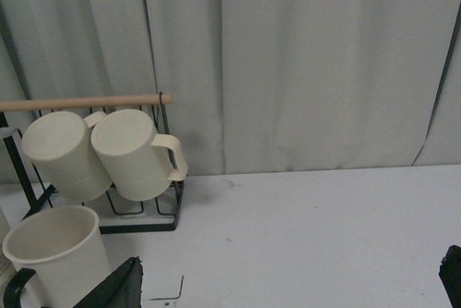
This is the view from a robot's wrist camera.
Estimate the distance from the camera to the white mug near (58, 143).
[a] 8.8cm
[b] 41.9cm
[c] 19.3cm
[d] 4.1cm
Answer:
b
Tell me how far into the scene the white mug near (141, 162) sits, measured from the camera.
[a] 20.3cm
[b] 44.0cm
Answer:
b
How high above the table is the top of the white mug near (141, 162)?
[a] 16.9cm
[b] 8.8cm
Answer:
a
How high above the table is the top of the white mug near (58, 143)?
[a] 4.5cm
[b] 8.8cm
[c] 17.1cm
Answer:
c
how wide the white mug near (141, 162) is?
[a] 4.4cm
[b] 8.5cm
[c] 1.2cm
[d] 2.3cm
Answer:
b
